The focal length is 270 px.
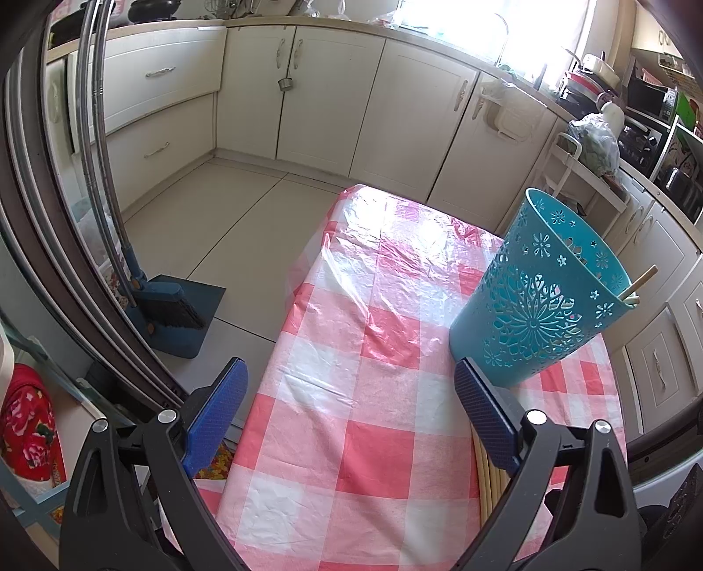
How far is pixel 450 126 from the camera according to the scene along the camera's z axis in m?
0.881

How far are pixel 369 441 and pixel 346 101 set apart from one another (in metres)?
1.130

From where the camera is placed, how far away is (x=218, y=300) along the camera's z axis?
70.5cm

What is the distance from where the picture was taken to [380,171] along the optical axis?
111.5cm

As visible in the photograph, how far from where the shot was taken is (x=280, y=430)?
16.6 centimetres

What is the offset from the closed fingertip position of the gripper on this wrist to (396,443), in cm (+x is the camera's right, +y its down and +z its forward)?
(3.6, 8.5, 4.8)

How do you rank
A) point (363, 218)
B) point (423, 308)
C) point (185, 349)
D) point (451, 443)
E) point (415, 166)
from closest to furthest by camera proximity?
point (451, 443) → point (423, 308) → point (363, 218) → point (185, 349) → point (415, 166)

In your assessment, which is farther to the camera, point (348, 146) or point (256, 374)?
point (348, 146)

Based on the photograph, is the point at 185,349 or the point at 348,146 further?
the point at 348,146

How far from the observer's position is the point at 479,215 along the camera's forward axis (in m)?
1.119

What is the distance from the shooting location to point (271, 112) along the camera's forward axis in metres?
0.996

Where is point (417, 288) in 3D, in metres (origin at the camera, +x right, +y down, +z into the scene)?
(0.075, 0.003, 0.293)

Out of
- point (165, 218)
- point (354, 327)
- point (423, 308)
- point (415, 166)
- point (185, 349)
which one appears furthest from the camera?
point (415, 166)

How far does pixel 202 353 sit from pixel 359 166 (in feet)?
3.173

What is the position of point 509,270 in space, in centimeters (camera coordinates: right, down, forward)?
(11.6, -1.1, 17.2)

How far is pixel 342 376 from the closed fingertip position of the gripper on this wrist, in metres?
0.085

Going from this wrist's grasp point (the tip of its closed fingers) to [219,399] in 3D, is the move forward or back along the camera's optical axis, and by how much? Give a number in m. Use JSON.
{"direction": "back", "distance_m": 0.048}

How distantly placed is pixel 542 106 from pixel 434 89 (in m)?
0.417

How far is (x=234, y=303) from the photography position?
0.727 metres

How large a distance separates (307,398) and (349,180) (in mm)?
1149

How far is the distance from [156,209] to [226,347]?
74.1cm

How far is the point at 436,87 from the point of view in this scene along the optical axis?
782 millimetres

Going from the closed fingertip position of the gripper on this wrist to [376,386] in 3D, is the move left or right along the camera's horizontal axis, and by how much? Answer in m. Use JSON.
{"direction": "right", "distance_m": 0.022}

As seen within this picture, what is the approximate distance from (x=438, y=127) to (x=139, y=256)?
1220 millimetres

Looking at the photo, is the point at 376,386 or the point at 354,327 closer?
the point at 376,386

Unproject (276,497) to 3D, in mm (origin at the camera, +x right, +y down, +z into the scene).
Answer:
(-48, 139, 132)

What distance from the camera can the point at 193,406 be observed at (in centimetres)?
7.3
